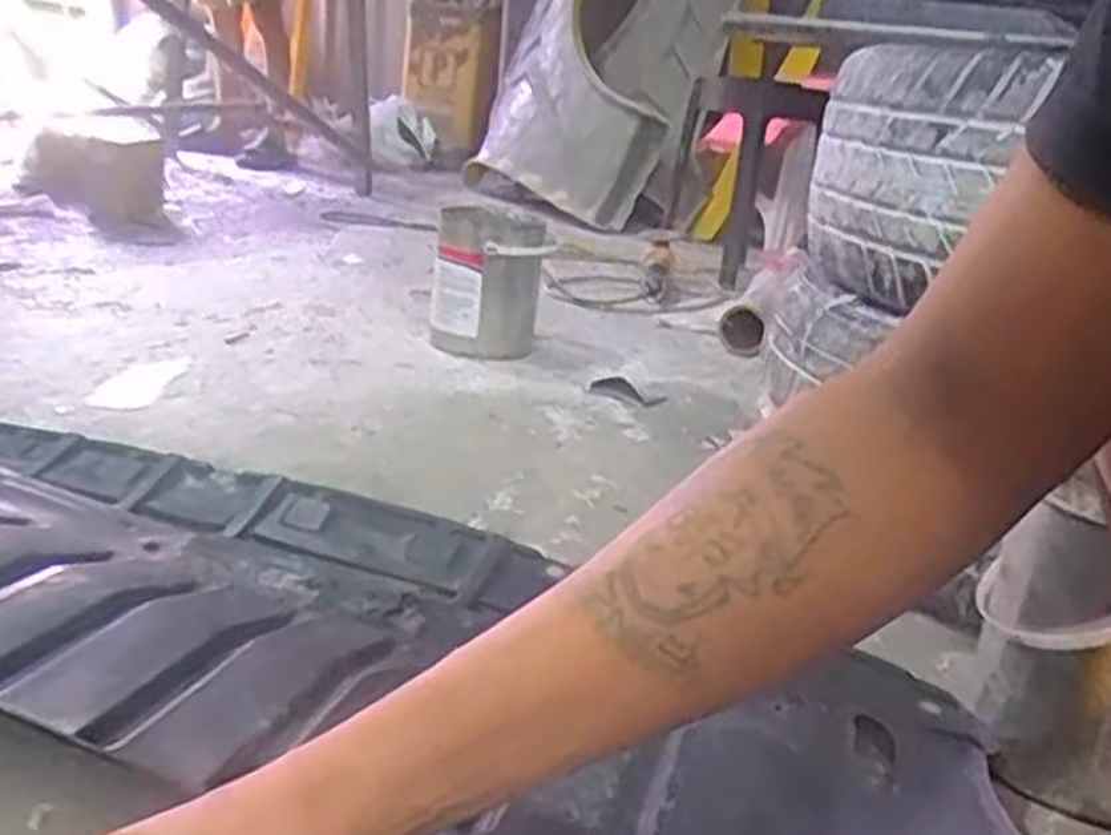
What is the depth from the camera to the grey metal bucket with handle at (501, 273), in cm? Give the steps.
Edge pixels: (492, 206), (492, 360)
Real size across the view ~ 23.4 cm
Apparent size = 360 - 206 = 154 px
Focal length ~ 1060 px
Depth = focal length * real size / apparent size = 1060 * 23.4 / 154 = 161.1 cm
